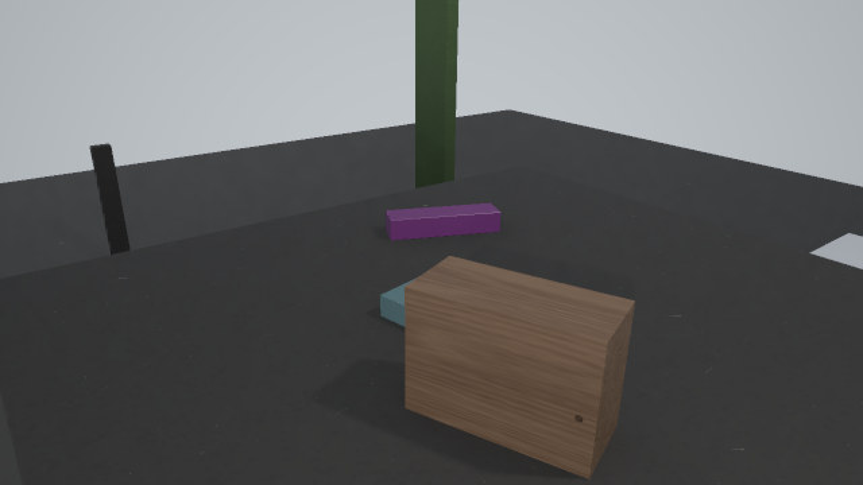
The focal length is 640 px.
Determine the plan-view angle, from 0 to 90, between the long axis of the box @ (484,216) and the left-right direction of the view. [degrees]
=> ~14°
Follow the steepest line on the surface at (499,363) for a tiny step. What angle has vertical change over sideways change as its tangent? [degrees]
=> ~90°
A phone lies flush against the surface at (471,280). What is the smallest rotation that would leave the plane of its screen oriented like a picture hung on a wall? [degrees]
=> ~90°
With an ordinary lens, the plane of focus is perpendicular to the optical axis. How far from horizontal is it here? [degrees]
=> ~68°
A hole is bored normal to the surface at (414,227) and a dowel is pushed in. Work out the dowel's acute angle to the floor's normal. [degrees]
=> ~90°
